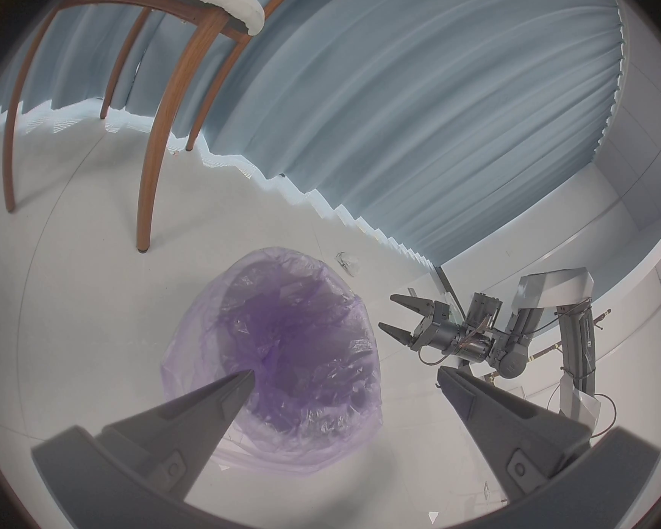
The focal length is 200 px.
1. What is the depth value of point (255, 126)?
59.2 cm
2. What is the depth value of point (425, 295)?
154.0 cm
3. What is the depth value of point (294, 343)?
30.6 cm
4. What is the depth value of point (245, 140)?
62.4 cm
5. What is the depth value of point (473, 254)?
220.2 cm
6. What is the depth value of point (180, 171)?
46.9 cm
